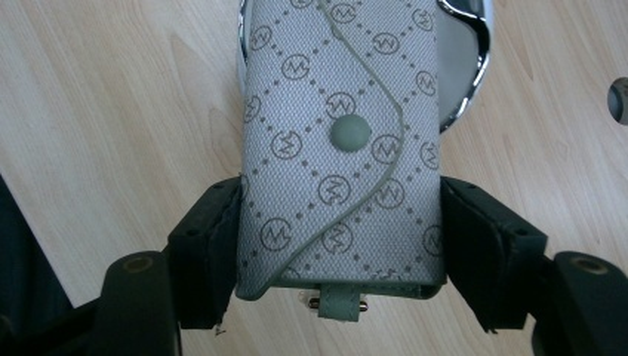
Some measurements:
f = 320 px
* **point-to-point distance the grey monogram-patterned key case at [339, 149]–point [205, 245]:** 4.1 cm
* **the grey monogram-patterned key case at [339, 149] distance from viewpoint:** 8.4 cm
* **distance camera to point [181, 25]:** 22.2 cm
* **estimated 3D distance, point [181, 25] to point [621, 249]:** 45.0 cm
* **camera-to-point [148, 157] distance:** 21.5 cm
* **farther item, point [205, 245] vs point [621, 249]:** Point [621, 249]
